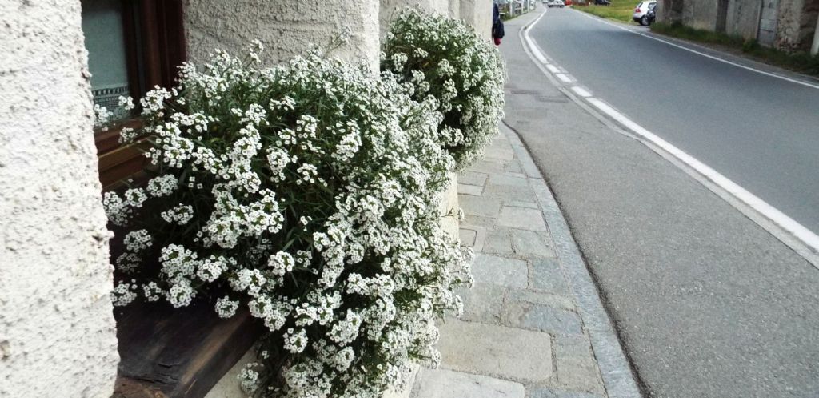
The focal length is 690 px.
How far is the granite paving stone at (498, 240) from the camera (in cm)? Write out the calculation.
Edge pixels: (483, 250), (514, 250)
Actual size ≈ 24.2 cm
Apparent size = 514 - 483 = 31 px
Distance = focal length · actual size / apparent size = 690 · 24.2 / 31 = 538.6 cm
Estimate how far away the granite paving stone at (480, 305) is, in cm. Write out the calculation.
Edge pixels: (464, 305), (504, 305)
Actual size ≈ 26.0 cm
Apparent size = 504 - 464 = 40 px
Distance = focal length · actual size / apparent size = 690 · 26.0 / 40 = 448.5 cm
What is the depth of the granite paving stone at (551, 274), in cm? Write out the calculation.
Edge pixels: (528, 284), (567, 284)
Actual size ≈ 27.4 cm
Apparent size = 567 - 528 = 39 px
Distance = focal length · actual size / apparent size = 690 · 27.4 / 39 = 484.8 cm
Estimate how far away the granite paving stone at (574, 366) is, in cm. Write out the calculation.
Edge pixels: (556, 336), (602, 394)
Actual size ≈ 40.0 cm
Apparent size = √((602 - 556)² + (394 - 336)²) = 74 px
Distance = focal length · actual size / apparent size = 690 · 40.0 / 74 = 373.0 cm
